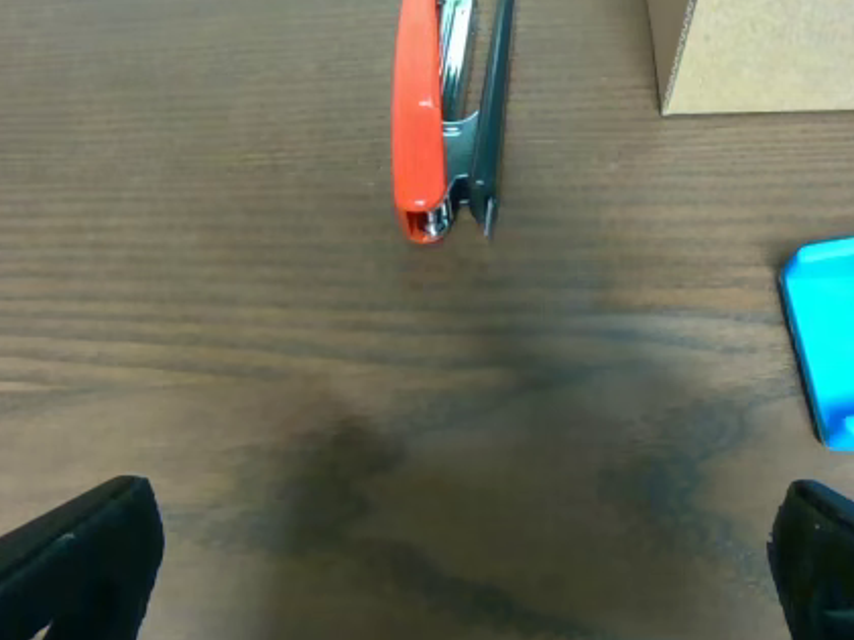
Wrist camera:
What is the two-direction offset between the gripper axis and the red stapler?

Shift it 0 in to the left and 1 in up.

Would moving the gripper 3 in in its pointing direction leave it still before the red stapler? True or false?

True

